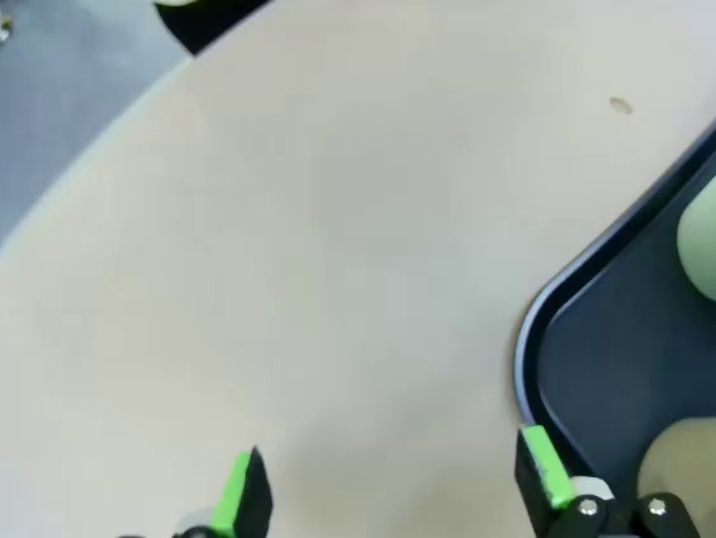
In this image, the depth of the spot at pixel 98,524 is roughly 25 cm.
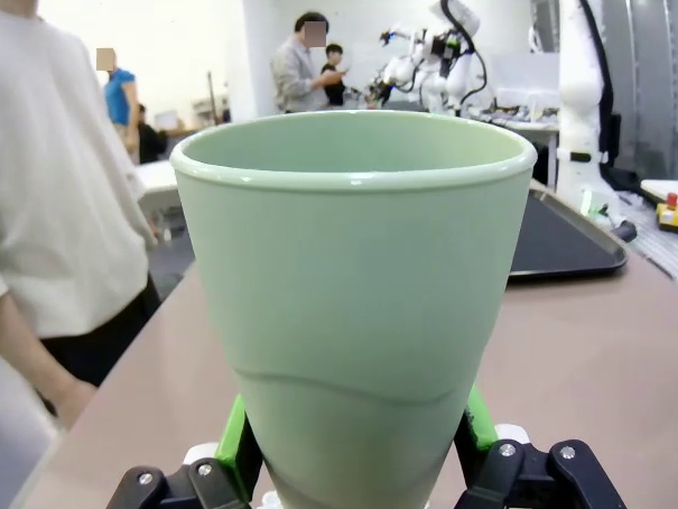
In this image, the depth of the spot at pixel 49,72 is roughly 44 cm.
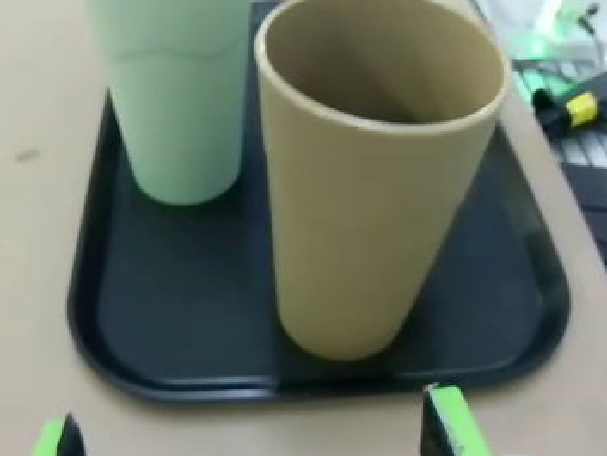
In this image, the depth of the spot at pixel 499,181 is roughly 38 cm.
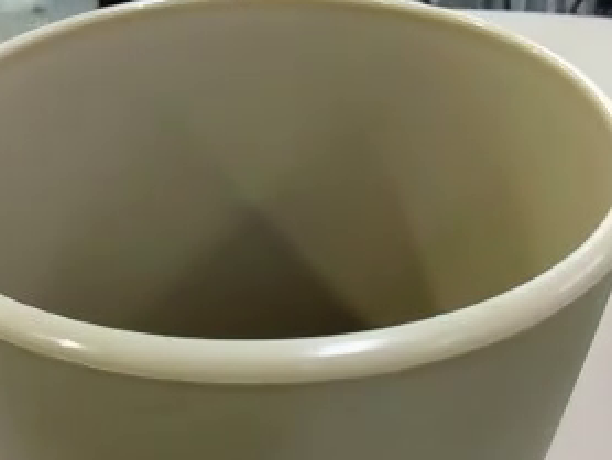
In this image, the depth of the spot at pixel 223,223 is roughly 13 cm.
